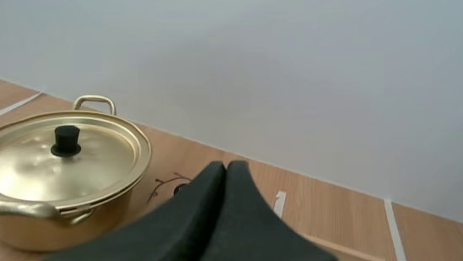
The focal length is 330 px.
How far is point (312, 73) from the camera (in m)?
0.470
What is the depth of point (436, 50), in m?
0.428
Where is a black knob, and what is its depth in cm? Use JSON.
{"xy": [67, 134], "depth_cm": 32.5}
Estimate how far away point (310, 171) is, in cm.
52.3
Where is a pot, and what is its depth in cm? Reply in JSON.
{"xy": [69, 168], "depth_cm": 31.7}
